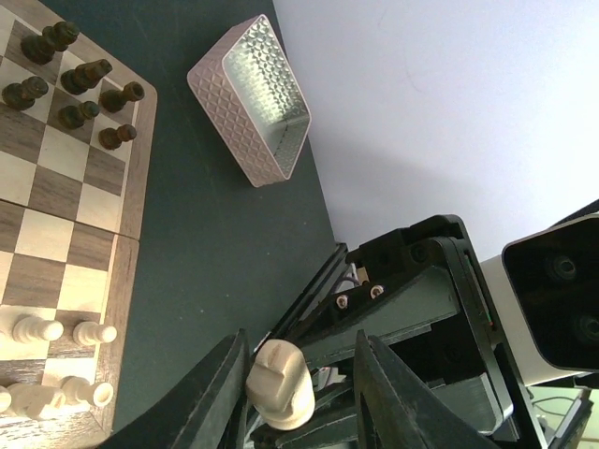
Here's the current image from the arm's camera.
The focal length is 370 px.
Between pixel column 398, row 174 and pixel column 219, row 289, the nearer to the camera turns out to be pixel column 219, row 289.
From the lens, pixel column 153, row 394 is about 12.3 inches away.
Of pixel column 40, row 69 and pixel column 561, row 69, the shallower in depth is pixel column 40, row 69.
Of pixel column 40, row 75 and pixel column 474, row 273, the camera is farther from pixel column 40, row 75.
The 3D distance between pixel column 474, row 273 and pixel column 40, row 75 comes to 11.2 inches.
